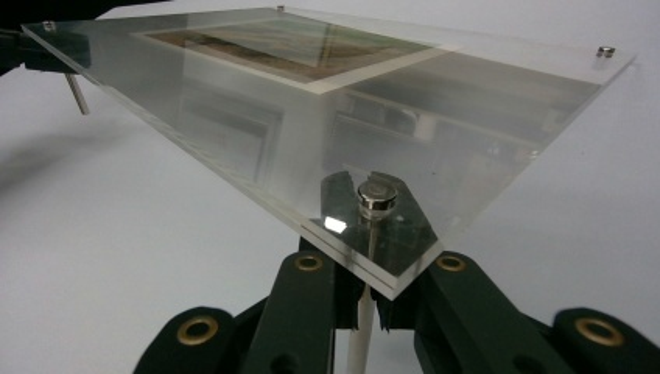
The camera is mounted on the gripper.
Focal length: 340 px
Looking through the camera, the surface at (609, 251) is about 13 centimetres away.
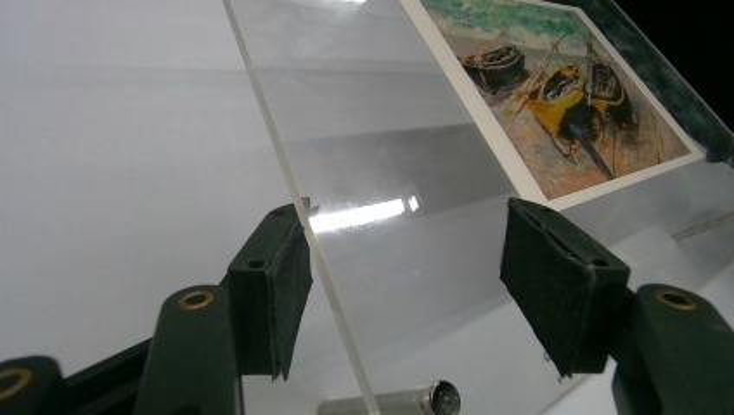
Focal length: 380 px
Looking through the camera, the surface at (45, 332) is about 12 centimetres away.
